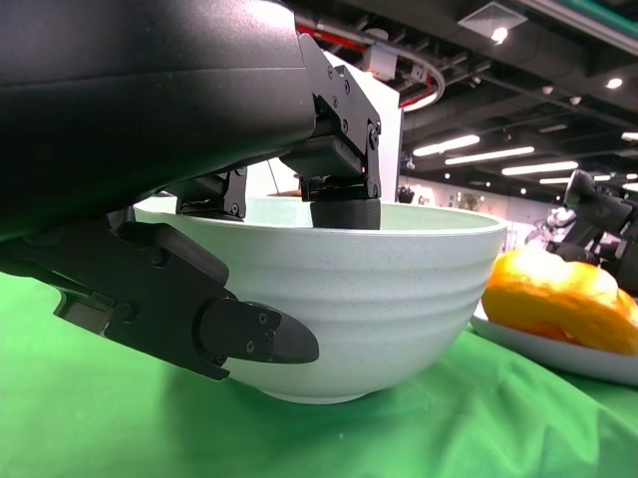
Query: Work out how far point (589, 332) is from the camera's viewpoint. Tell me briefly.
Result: Point (589, 332) is at a depth of 25.5cm.
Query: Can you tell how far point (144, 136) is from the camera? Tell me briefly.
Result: Point (144, 136) has a depth from the camera of 7.0cm.
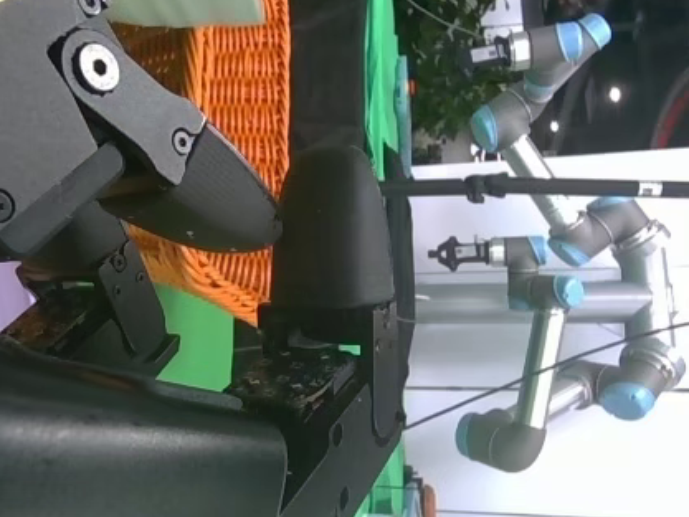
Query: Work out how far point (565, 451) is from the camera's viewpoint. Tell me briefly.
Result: Point (565, 451) is at a depth of 177.9cm.
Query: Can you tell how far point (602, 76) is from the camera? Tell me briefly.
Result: Point (602, 76) has a depth from the camera of 521.4cm.
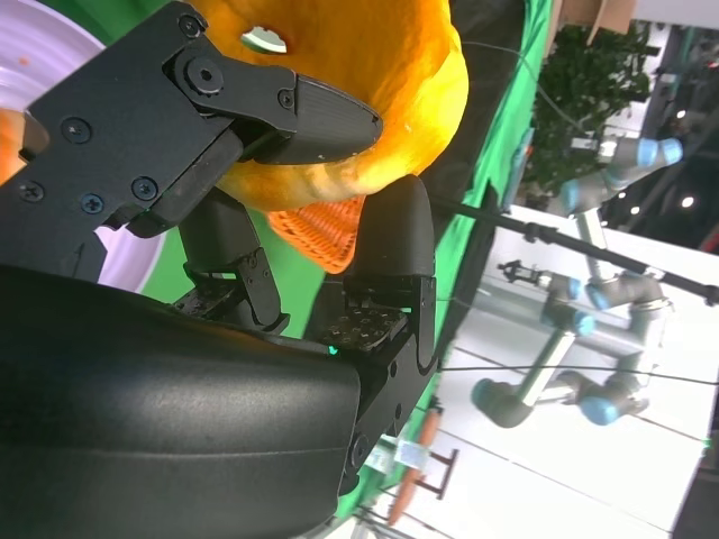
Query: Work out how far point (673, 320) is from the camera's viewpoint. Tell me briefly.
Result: Point (673, 320) is at a depth of 152.0cm.
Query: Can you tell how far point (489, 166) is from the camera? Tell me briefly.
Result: Point (489, 166) has a depth from the camera of 107.6cm.
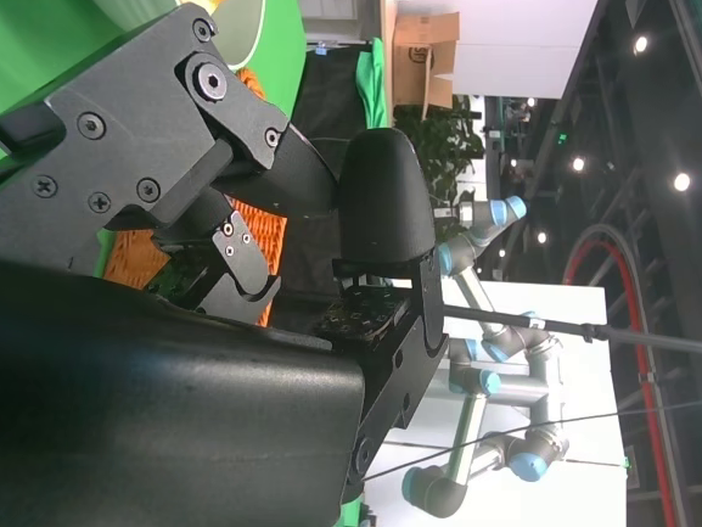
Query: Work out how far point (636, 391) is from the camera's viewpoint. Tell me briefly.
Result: Point (636, 391) is at a depth of 358.2cm.
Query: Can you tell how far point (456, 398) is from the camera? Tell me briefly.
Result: Point (456, 398) has a depth from the camera of 157.7cm.
